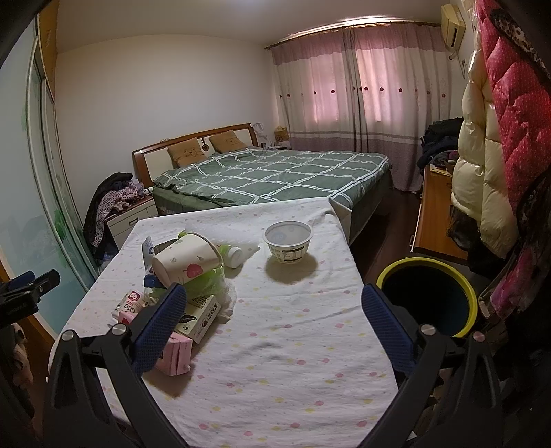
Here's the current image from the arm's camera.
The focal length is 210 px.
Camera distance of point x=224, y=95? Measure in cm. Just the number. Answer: 275
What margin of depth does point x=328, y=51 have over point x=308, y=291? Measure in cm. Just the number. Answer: 206
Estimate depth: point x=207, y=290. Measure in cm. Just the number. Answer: 29
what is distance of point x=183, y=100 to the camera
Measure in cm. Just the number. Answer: 231
